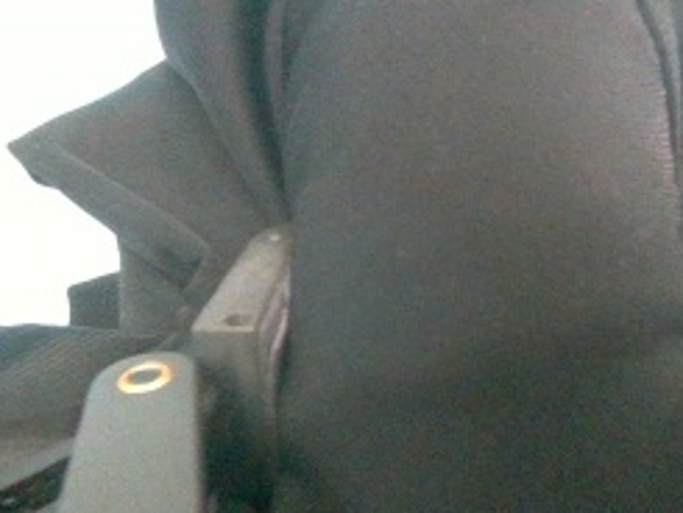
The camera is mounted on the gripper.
The depth at the spot at pixel column 570, row 241 is 7.3 centimeters.
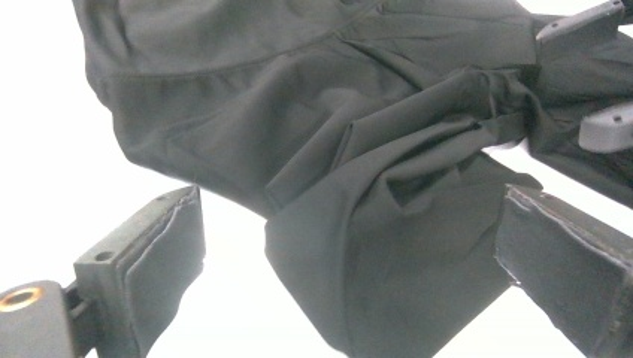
The depth at the spot at pixel column 354, row 281 is 12.0 centimeters.
